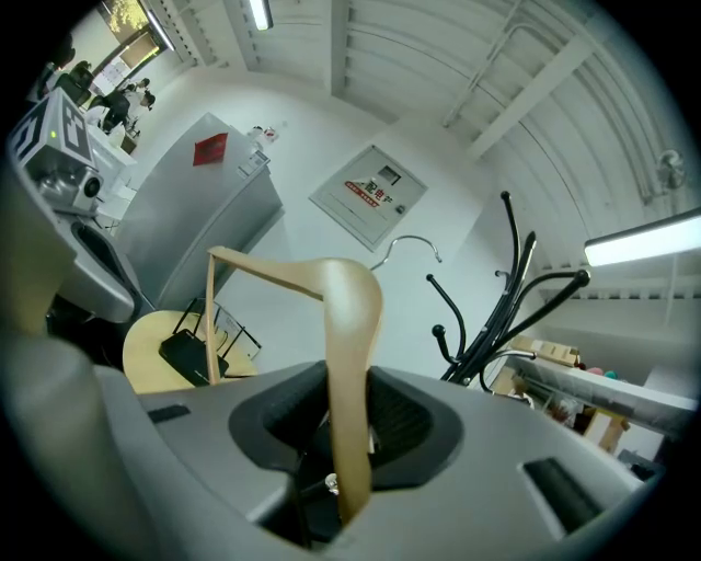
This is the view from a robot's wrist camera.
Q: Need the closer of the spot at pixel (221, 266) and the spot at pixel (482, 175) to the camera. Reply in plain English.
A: The spot at pixel (221, 266), it seems.
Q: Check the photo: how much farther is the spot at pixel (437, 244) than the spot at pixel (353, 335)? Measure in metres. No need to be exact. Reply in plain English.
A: 0.81 m behind.
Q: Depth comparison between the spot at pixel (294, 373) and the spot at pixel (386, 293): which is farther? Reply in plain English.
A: The spot at pixel (386, 293).
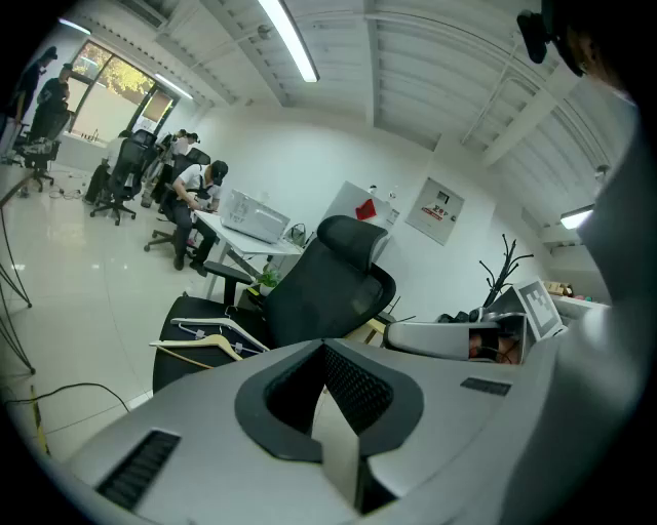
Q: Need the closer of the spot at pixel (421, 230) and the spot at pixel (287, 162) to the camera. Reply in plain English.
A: The spot at pixel (421, 230), it seems.
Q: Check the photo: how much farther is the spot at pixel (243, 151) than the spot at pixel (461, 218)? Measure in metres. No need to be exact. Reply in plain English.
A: 0.96 m behind.
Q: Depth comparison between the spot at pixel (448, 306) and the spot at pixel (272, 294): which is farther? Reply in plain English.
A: The spot at pixel (448, 306).
